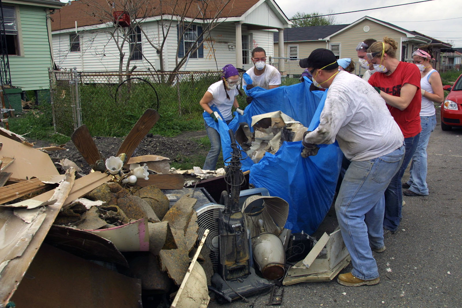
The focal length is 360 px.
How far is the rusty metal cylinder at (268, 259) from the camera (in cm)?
277.7
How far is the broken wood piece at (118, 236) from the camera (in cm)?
206.4
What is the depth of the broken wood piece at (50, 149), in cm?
427.1
